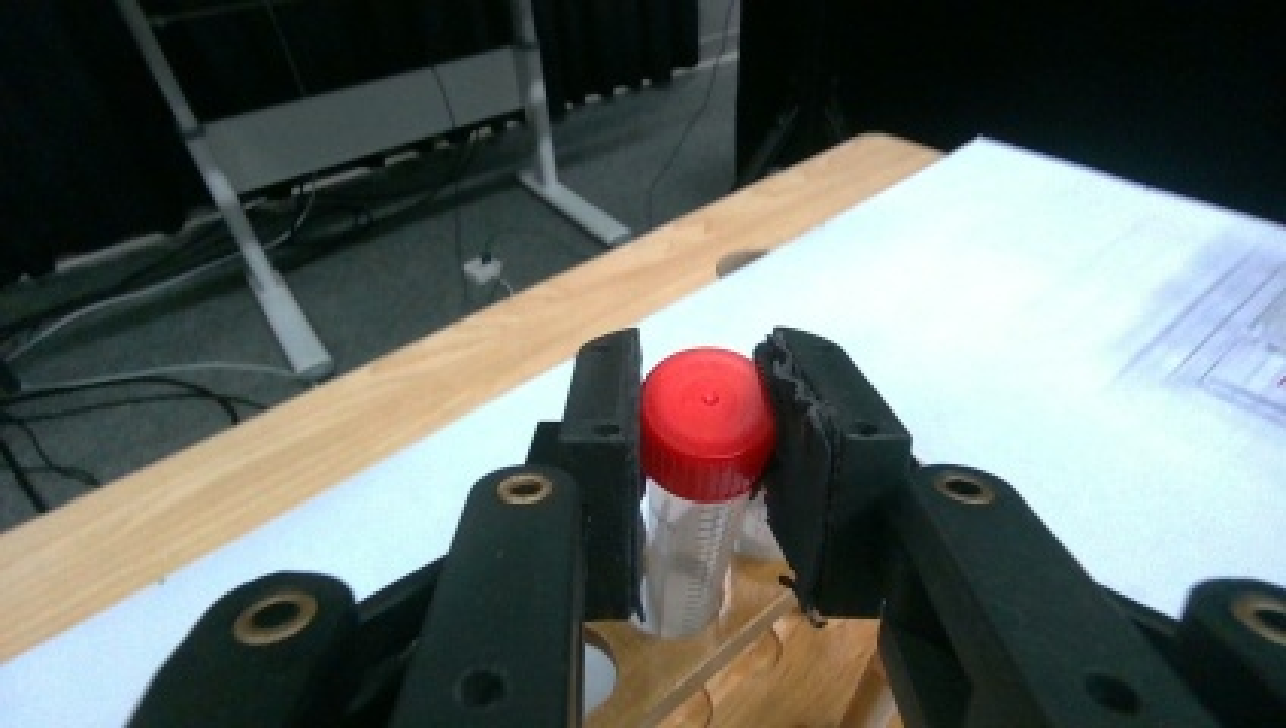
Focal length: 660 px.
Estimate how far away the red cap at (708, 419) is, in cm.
9.6
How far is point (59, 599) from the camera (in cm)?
27.2
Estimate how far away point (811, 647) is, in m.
0.209
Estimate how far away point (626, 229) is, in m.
1.604
